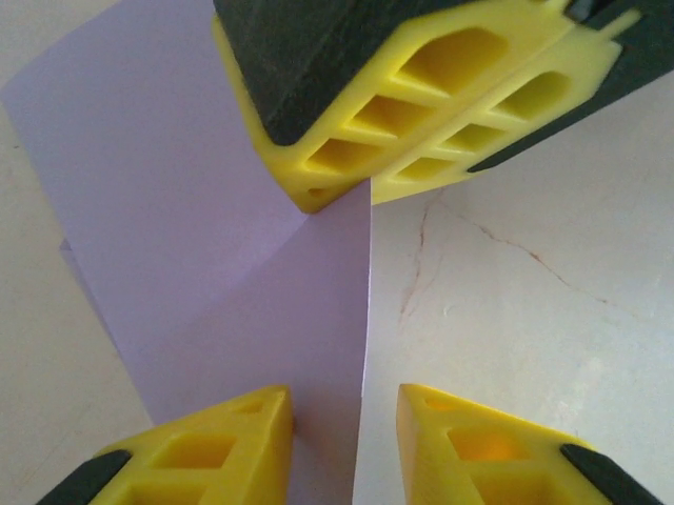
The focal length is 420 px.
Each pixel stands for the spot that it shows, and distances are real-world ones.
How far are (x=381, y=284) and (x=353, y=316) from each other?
0.013m

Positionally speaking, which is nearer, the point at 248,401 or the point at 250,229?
the point at 248,401

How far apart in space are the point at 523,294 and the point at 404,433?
61mm

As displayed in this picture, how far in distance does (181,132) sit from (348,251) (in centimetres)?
6.9

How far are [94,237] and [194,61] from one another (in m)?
0.069

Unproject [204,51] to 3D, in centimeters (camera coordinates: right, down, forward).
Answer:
(-4.7, -7.0, 14.4)

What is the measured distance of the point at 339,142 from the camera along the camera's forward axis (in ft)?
0.221

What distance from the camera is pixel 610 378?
0.116 metres

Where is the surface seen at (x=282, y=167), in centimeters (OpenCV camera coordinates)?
(-0.8, -1.3, 6.2)

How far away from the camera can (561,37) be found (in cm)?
4.4

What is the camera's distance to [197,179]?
5.12 inches

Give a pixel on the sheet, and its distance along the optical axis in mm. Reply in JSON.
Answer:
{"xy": [211, 210], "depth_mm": 127}

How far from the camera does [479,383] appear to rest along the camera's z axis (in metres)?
0.115

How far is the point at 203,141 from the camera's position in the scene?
134 millimetres

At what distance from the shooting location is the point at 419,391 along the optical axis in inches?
3.34

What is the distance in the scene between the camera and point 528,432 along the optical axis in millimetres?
68
